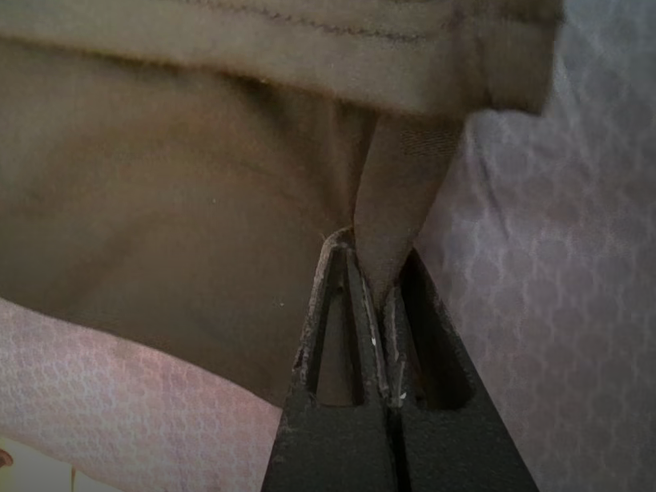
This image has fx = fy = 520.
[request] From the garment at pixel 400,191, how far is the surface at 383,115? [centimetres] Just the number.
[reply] 1.6
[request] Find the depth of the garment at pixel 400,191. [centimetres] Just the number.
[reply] 10.7
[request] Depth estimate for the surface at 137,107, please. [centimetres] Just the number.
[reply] 12.6
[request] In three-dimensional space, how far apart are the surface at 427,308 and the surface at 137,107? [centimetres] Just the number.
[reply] 8.5
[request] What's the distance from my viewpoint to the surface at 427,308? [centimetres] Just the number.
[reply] 10.2
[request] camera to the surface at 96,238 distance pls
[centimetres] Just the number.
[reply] 14.8
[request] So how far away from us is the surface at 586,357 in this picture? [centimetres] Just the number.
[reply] 12.4
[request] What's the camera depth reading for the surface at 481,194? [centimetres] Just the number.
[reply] 11.9
